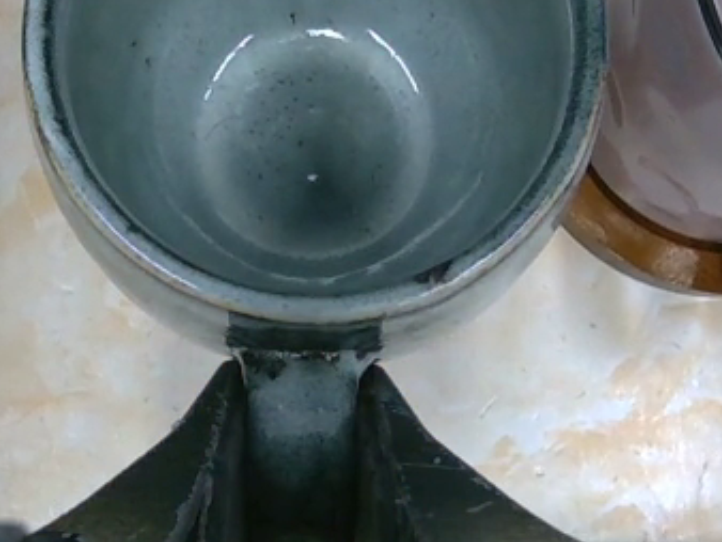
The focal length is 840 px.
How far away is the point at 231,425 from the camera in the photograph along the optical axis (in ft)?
0.365

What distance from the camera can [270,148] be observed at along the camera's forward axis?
0.474ft

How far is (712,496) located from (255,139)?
6.32 inches

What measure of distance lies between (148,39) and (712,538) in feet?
0.626

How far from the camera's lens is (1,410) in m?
0.218

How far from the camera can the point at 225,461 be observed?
0.098m

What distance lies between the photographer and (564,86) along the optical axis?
0.119 m

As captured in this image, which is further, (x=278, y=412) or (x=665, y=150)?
(x=665, y=150)

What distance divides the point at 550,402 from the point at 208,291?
0.143m

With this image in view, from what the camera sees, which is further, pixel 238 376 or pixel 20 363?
pixel 20 363

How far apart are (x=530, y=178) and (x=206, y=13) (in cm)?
6.1

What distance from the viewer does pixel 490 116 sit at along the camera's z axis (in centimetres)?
13.6

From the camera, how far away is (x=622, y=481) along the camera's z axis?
22.5cm

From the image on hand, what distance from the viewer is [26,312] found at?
0.723 feet

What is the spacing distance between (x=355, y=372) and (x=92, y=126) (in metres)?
0.052

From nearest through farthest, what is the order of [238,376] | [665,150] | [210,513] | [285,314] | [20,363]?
[210,513], [285,314], [238,376], [665,150], [20,363]

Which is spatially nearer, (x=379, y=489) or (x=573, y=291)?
(x=379, y=489)

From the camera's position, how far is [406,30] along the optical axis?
0.142 m

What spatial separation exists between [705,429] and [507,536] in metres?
0.174

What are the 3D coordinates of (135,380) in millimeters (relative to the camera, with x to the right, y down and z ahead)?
(-61, 30, 221)

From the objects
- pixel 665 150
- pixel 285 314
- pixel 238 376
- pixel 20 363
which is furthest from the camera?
pixel 20 363

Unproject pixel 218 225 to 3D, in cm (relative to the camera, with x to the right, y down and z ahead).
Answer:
(-2.4, -0.8, 14.1)

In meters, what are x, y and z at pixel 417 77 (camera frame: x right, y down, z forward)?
(0.009, -0.033, 0.145)
